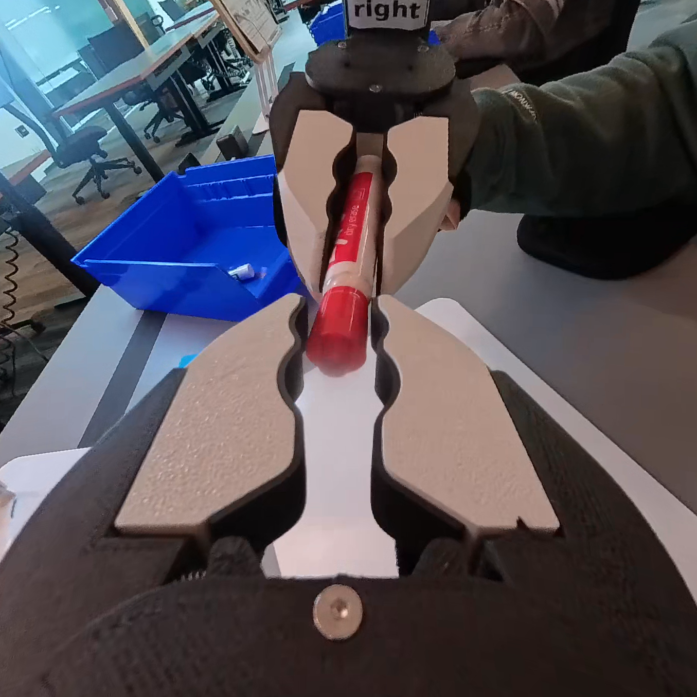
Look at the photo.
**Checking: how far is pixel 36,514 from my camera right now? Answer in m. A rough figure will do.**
0.06 m

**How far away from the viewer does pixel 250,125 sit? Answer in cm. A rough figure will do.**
111 cm

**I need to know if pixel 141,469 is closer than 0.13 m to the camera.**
yes

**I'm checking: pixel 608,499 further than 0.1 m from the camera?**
no

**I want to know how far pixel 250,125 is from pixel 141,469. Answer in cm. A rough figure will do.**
124 cm

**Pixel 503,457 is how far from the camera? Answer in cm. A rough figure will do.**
8 cm

